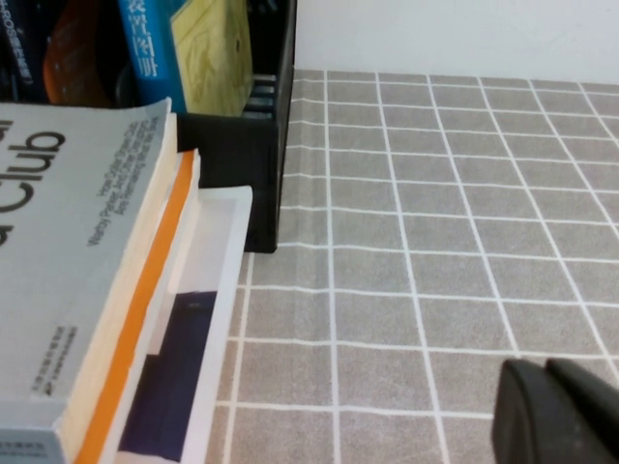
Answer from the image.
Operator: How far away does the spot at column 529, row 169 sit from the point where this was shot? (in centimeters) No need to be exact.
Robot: 45 cm
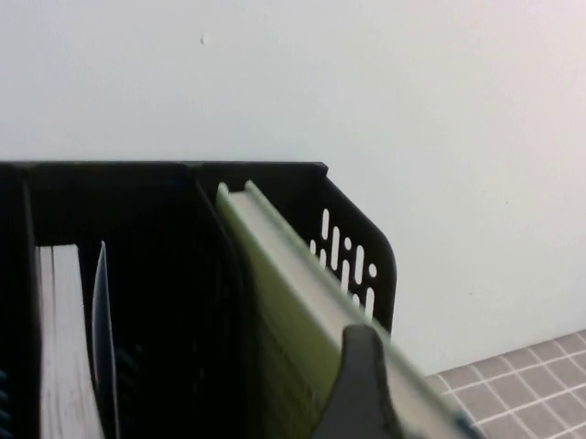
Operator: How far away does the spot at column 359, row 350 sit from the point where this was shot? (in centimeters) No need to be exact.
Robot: 10 cm
